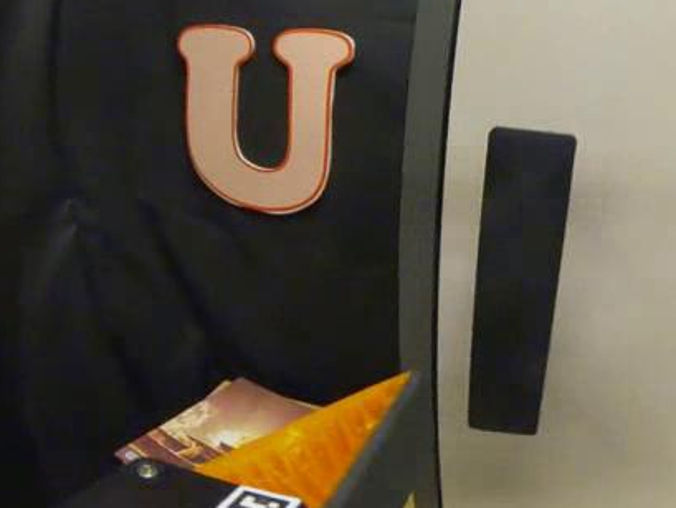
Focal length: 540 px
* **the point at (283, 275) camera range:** 34.4 inches
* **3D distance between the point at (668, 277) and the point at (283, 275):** 28.2 inches
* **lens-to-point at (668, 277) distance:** 7.7 inches
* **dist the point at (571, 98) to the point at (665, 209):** 2.5 inches
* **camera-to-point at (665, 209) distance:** 7.3 inches
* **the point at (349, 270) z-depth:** 32.5 inches
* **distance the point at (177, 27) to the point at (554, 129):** 31.7 inches
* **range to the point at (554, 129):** 7.5 inches
